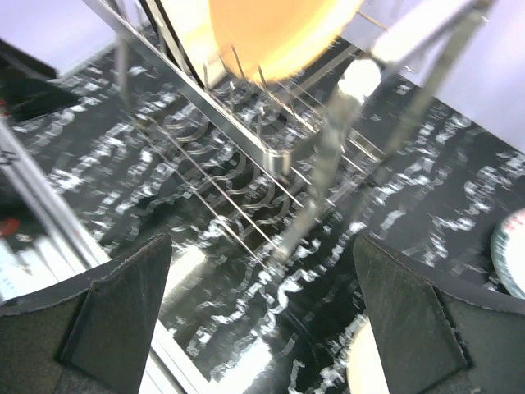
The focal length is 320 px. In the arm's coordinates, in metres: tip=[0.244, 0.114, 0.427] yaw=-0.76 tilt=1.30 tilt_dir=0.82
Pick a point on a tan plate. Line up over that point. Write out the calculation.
Tan plate: pixel (280, 36)
Going straight down, the gripper lands at: (276, 318)
Error right in the image ≈ 0.013 m
Error up in the image ≈ 0.193 m
Image right, in the arm's axes = (cos(yaw), sin(yaw)) = (cos(-0.76), sin(-0.76)) = (0.725, -0.689)
Image up, in the arm's axes = (-sin(yaw), cos(yaw)) = (0.689, 0.725)
Move = error right × image right + error up × image up = 0.013 × (0.725, -0.689) + 0.193 × (0.689, 0.725) = (0.142, 0.131) m
Goal = tip + move = (0.244, 0.114) + (0.142, 0.131) = (0.386, 0.245) m
Length of the move = √(0.142² + 0.131²) = 0.193 m
Already lined up (within 0.02 m)? 0.193 ≥ 0.02, so no
